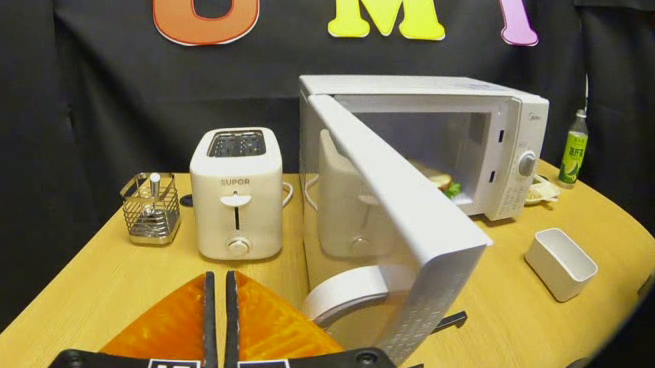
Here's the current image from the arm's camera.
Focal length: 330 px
(1) Give me the range from the camera to the microwave oven seen at 453,140.
Solution: I'd say 22.7 inches.
(2) Need the farther of the microwave door seen at 403,215 and the counter seen at 73,305 from the camera.
Solution: The counter is more distant.
(3) So how far away from us is the spot at 93,267 in this picture?
Solution: 13.4 inches.
